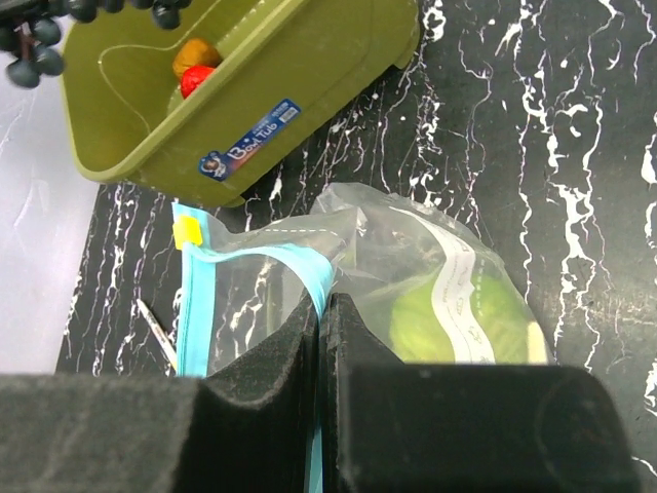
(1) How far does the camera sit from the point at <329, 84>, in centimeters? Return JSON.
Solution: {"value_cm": 43.8}
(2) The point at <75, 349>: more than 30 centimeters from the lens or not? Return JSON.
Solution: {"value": true}
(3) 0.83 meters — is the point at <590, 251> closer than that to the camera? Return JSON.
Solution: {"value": true}
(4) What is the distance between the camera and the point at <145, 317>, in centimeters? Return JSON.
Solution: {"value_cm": 60.2}
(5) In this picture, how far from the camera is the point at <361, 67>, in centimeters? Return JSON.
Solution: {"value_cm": 43.9}
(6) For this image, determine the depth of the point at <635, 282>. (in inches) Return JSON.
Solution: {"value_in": 12.5}
